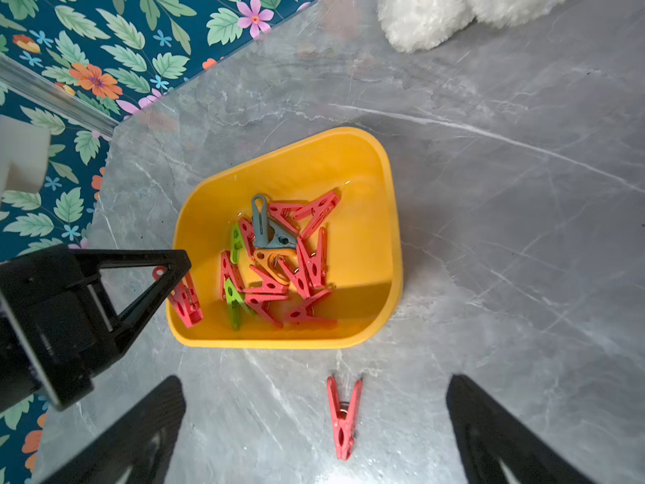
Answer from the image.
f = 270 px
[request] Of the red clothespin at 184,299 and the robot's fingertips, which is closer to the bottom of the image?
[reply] the robot's fingertips
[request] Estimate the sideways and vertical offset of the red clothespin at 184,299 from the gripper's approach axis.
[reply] 10.6 centimetres left, 6.0 centimetres down
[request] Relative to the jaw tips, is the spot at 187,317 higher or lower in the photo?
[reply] higher
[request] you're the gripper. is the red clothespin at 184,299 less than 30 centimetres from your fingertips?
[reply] yes
